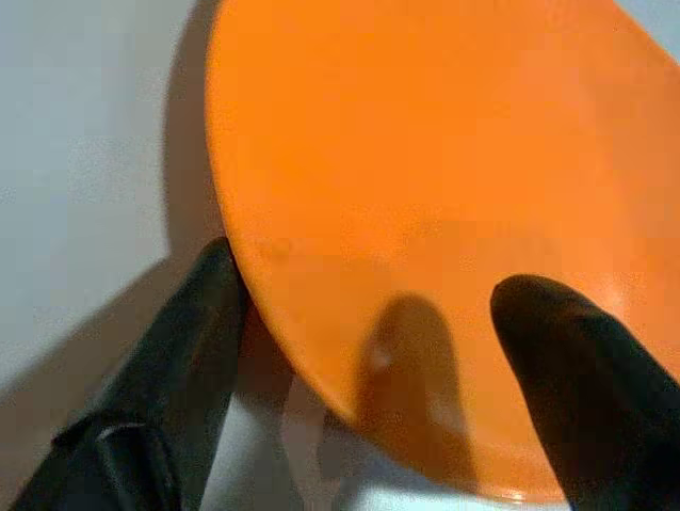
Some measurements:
Is the plate near (425, 159) nearer the camera than the spot at pixel (565, 363), or is it the reverse? Tell me briefly. If something is missing from the image, reply 'can't see it'.

the spot at pixel (565, 363)

